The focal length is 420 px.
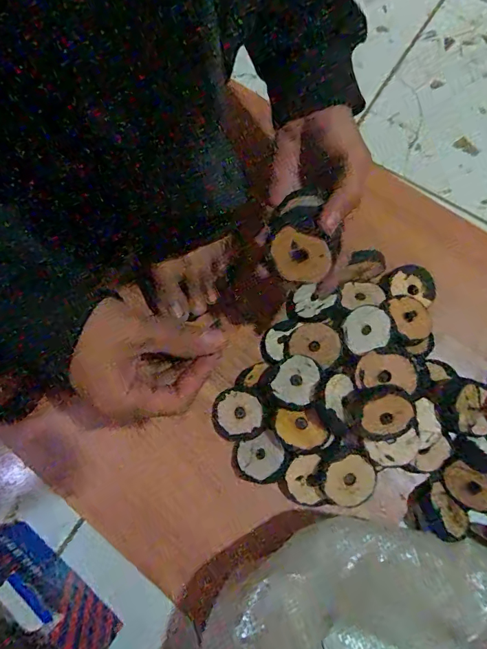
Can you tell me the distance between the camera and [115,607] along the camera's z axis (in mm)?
394

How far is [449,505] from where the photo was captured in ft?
1.259

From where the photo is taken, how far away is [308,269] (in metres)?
0.314

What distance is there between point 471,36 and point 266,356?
19.66 inches

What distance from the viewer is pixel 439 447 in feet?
1.262

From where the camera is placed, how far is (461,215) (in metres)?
0.480

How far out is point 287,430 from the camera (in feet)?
1.242

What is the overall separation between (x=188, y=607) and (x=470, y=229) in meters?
0.476

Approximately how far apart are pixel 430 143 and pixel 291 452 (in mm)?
392

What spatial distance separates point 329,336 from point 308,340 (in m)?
0.021

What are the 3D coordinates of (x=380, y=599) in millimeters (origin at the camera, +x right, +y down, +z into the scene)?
(117, 235, 362)

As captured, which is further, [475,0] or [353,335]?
[475,0]

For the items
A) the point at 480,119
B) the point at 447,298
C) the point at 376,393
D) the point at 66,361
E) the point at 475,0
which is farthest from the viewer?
the point at 475,0

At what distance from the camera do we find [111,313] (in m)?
0.403

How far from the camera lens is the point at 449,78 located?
529 mm

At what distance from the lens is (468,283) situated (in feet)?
1.520

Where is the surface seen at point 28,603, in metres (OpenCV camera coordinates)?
(-0.156, 0.203, 0.308)

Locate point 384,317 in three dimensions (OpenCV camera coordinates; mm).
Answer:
(129, -6, 387)

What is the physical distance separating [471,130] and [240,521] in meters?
0.509

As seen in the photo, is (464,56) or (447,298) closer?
(447,298)

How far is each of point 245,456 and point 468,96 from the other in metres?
0.503

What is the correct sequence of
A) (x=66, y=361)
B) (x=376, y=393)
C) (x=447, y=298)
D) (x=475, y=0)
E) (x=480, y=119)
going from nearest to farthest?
(x=376, y=393), (x=66, y=361), (x=447, y=298), (x=480, y=119), (x=475, y=0)

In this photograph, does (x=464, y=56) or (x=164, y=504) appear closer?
(x=164, y=504)
